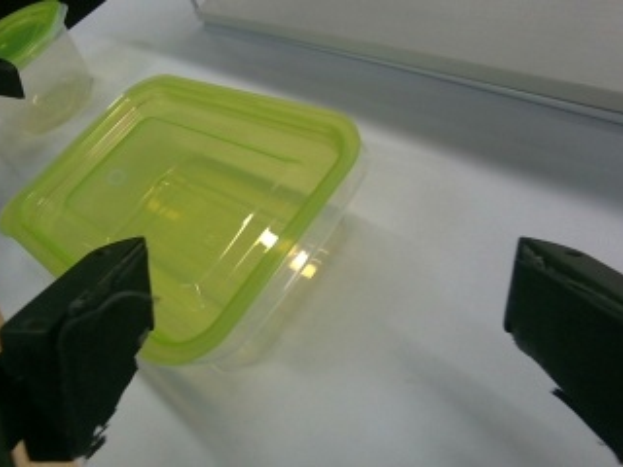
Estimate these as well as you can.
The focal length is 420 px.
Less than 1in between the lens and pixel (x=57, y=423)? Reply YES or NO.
NO
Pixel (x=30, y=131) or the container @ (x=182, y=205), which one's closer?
The container @ (x=182, y=205)
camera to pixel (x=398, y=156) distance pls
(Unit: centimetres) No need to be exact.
21cm
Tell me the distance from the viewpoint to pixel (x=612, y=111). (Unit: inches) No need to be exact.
7in
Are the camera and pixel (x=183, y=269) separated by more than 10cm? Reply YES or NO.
YES
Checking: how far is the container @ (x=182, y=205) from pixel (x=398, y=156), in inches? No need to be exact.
5in
